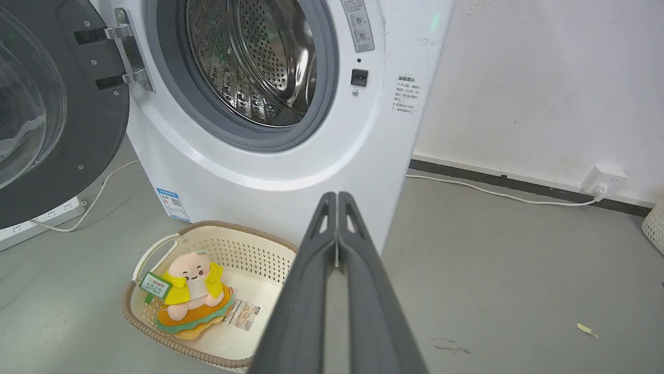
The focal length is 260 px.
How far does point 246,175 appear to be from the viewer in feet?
1.79

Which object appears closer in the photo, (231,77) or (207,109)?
(207,109)

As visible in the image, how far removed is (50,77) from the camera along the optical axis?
0.36 metres

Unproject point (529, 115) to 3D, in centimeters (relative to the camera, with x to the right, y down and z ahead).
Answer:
(62.1, -21.3, 76.8)

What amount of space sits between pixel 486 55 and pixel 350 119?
0.58 meters

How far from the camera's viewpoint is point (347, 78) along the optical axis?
1.192ft

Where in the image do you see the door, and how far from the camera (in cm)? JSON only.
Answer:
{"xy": [46, 119], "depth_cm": 39.0}

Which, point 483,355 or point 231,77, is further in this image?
point 231,77

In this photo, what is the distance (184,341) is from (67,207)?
0.63 meters

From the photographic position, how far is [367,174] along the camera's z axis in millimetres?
430

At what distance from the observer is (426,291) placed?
24.66 inches

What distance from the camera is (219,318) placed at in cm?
52.3

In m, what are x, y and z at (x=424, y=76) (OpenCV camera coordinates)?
(0.118, -0.133, 0.313)

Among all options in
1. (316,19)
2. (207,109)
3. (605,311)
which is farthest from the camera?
(605,311)

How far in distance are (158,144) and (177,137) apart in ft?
0.16

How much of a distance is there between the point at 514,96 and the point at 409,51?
655 millimetres

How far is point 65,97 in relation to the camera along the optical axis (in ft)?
1.27

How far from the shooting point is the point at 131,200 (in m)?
0.83
